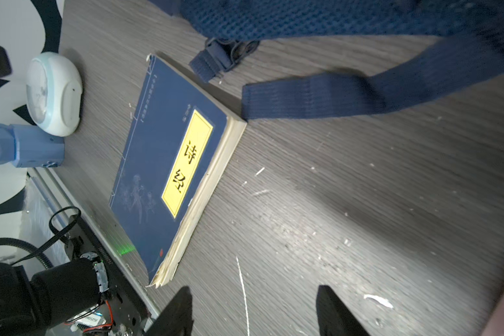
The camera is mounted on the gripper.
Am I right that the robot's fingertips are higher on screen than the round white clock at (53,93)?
No.
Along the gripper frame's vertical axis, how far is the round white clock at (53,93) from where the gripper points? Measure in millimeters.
It's 46 mm up.
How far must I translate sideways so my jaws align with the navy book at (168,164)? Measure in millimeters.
That's 89 mm left.
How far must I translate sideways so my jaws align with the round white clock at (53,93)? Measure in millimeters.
That's 275 mm left.
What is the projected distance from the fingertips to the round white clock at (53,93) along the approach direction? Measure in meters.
0.234 m or so.
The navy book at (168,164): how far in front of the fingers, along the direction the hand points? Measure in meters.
0.123 m.
